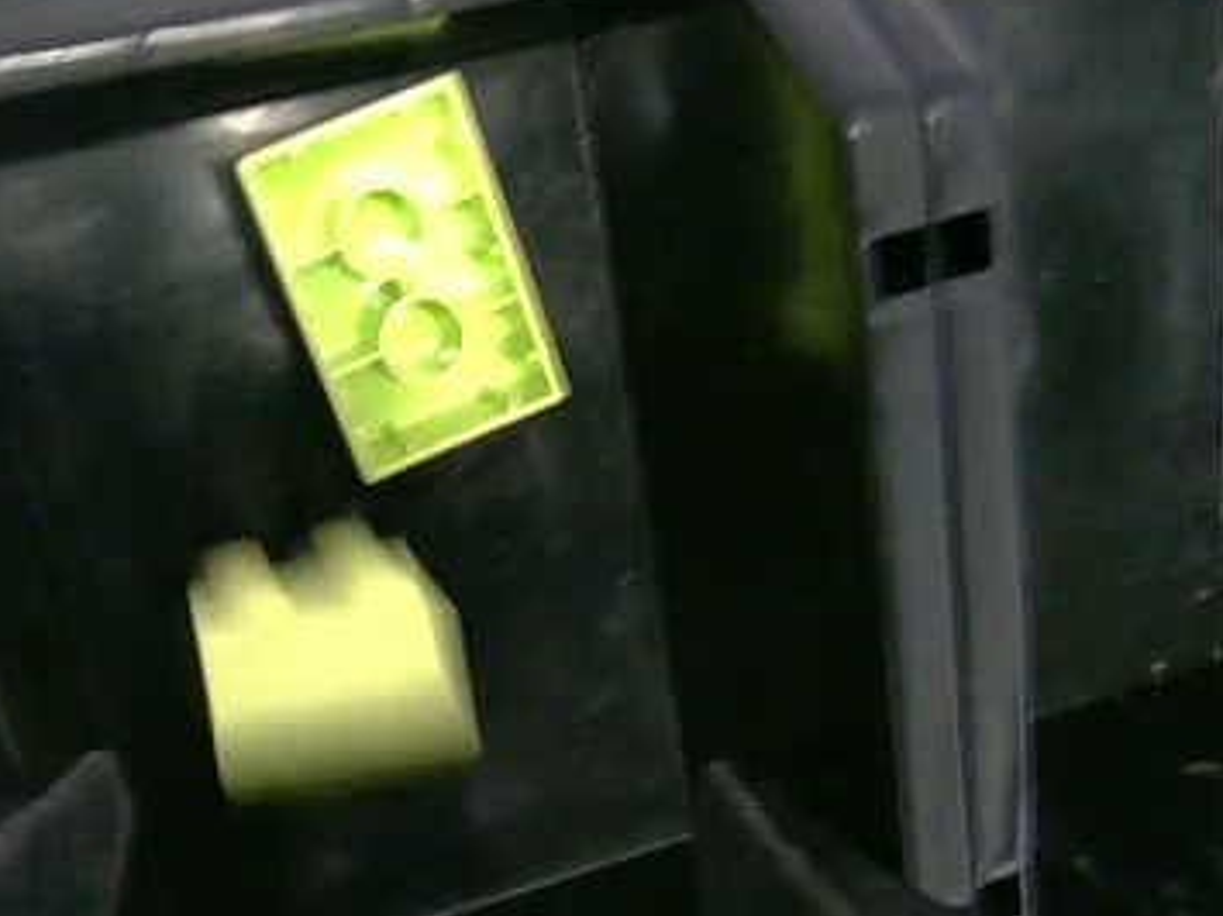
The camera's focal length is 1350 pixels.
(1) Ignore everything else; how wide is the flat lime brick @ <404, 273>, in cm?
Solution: around 3.3 centimetres
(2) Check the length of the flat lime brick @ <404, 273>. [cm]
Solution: around 4.7 centimetres
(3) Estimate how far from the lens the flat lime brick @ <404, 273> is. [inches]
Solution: around 7.3 inches
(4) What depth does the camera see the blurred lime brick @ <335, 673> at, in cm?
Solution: around 16.7 centimetres
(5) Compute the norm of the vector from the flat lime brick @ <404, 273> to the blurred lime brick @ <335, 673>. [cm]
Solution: around 5.7 centimetres
